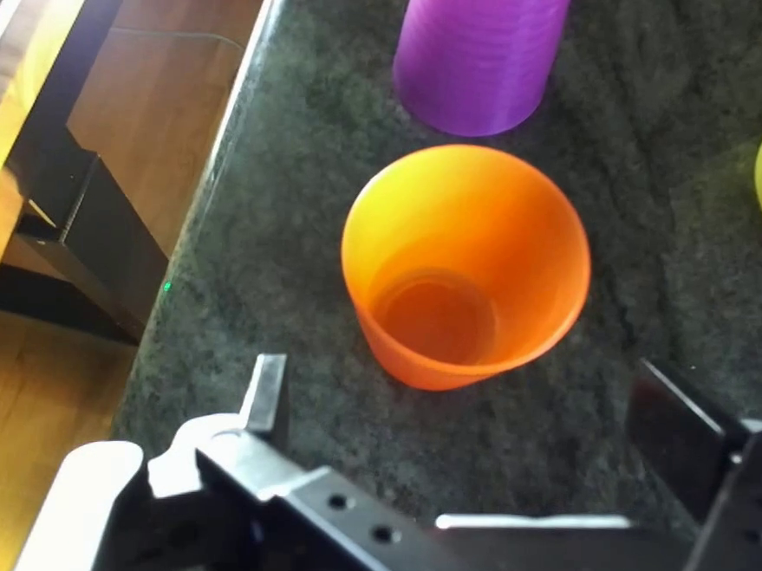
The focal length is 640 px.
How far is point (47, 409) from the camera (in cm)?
120.7
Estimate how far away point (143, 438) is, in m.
0.265
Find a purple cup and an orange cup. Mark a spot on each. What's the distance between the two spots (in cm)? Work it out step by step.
Purple cup: pixel (476, 73), depth ≈ 27.2 cm
Orange cup: pixel (465, 269), depth ≈ 27.5 cm
Offset across the image ≈ 8.4 cm
Depth offset = 27.5 − 27.2 = 0.3 cm
Total distance = √(offset across the image² + depth offset²) = √(8.4² + 0.3²) = 8.4 cm
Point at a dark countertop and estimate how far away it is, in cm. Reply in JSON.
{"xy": [268, 277], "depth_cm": 28.6}
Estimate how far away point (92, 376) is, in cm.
122.5
